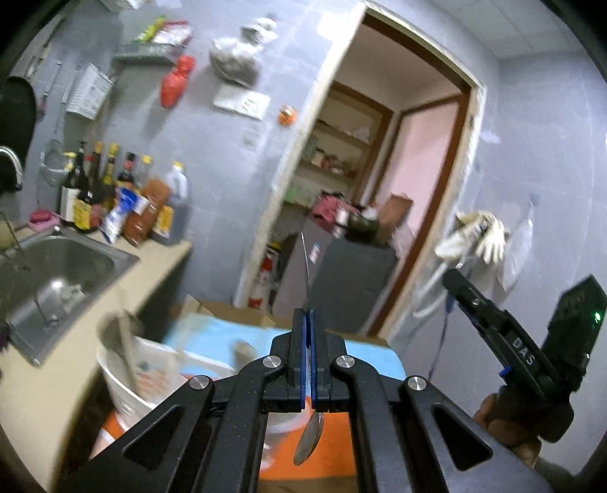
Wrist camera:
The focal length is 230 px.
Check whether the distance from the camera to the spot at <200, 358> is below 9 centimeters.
No.
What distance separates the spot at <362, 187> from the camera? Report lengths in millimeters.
2020 millimeters.
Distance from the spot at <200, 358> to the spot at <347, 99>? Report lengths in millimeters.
2275 millimeters.
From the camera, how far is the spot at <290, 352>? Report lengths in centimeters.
8.6 centimeters.
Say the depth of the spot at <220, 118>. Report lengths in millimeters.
621 millimeters.
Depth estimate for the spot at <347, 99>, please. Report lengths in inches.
70.1 inches.
